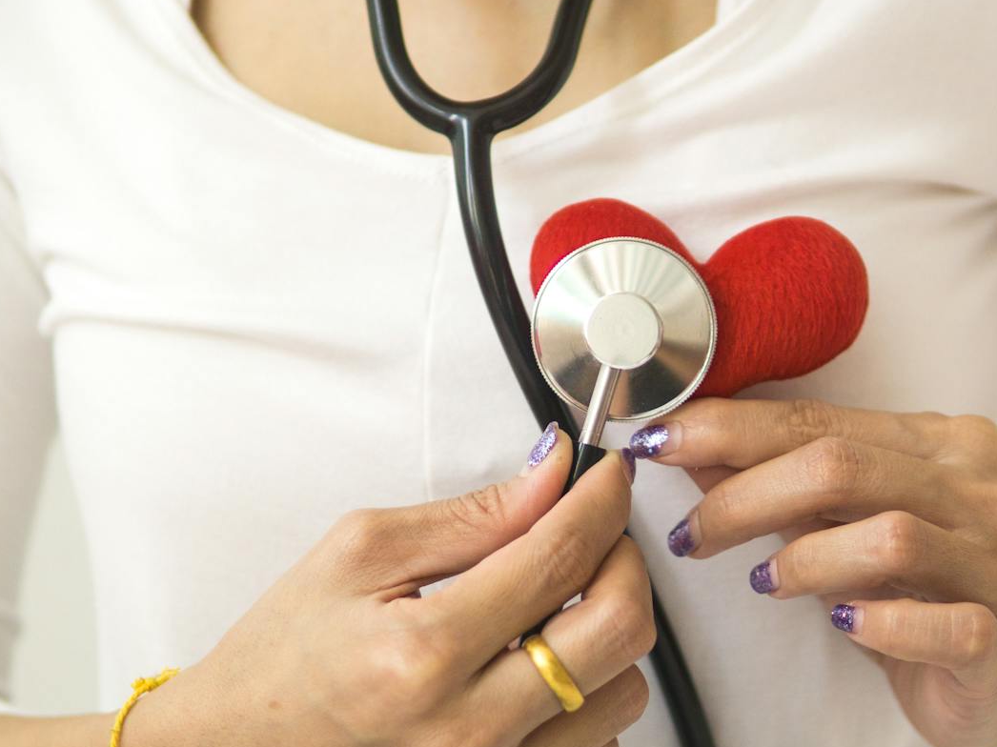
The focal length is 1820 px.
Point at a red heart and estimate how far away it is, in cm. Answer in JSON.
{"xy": [746, 285], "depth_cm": 44.2}
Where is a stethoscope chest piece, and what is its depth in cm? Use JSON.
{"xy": [624, 331], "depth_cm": 41.9}
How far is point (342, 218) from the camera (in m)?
0.501
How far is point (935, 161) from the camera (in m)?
0.519
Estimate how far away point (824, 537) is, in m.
0.434
